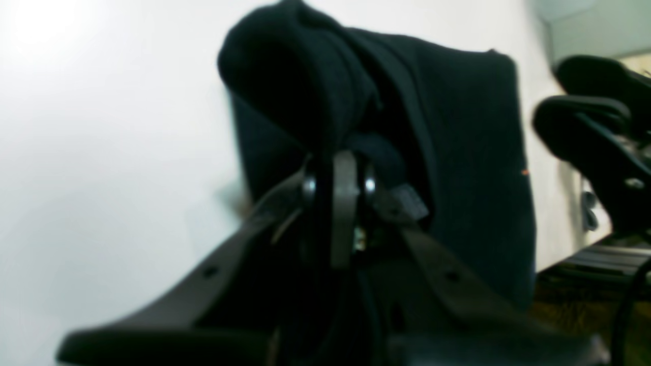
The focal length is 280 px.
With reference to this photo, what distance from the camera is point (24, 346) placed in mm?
112

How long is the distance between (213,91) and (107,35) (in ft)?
0.18

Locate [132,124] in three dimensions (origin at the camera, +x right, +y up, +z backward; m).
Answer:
(-0.101, 0.031, -0.140)

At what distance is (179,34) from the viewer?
0.16 meters

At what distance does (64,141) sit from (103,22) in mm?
65

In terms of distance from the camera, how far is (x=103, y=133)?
132mm

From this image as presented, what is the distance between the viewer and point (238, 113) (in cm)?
16.7

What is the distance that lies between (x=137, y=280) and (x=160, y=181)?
2.01 inches

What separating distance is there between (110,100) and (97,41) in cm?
3.1

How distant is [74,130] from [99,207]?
37mm

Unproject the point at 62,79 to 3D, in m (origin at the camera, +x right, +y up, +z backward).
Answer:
(-0.124, 0.049, -0.125)

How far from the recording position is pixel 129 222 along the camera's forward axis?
0.14 m

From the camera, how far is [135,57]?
14.3cm

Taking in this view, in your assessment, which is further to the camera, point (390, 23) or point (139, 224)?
point (390, 23)

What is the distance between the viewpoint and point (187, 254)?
150mm

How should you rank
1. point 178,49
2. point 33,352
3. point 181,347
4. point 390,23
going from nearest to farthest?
point 181,347 → point 33,352 → point 178,49 → point 390,23

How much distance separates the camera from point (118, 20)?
0.466 feet

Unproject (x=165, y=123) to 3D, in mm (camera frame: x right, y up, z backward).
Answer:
(-89, 34, -148)

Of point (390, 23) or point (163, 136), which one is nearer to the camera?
point (163, 136)

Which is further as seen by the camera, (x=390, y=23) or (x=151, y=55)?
(x=390, y=23)

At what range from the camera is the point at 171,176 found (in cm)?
14.9

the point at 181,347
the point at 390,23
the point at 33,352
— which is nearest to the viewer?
the point at 181,347
